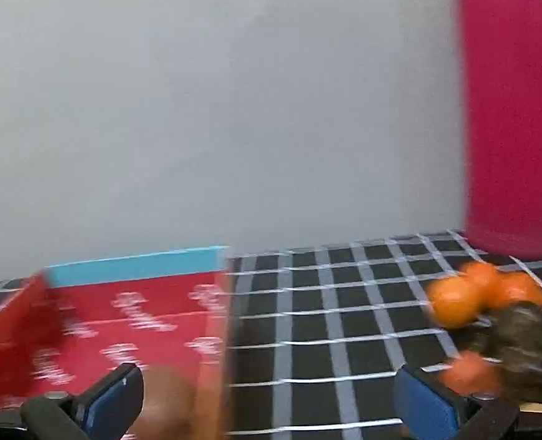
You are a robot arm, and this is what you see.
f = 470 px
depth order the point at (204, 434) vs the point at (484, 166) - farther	the point at (484, 166)
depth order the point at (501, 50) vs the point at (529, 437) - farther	the point at (501, 50)
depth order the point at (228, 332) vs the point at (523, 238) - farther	the point at (523, 238)
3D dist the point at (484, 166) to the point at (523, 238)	8.3 centimetres
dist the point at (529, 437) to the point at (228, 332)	23.1 centimetres
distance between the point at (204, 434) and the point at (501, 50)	41.1 centimetres
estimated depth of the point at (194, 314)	38.9 centimetres
